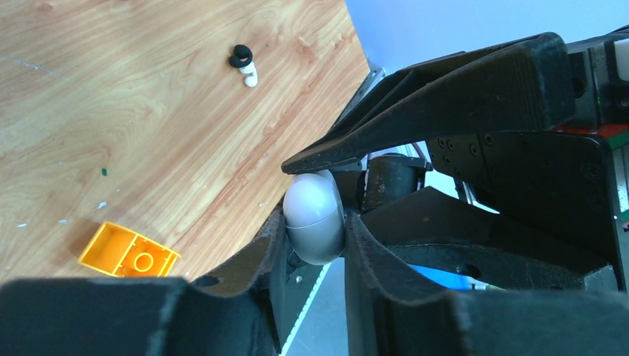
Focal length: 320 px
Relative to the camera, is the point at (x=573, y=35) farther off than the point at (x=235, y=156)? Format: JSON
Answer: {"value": true}
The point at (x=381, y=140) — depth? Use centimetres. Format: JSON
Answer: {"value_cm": 12.6}
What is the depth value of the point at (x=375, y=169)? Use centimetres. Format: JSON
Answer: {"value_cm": 39.3}
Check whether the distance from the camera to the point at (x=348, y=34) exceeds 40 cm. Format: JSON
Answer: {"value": true}
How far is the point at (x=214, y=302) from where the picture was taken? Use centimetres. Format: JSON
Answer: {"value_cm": 4.2}
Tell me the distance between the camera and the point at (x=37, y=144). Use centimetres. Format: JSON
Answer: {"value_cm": 21.3}
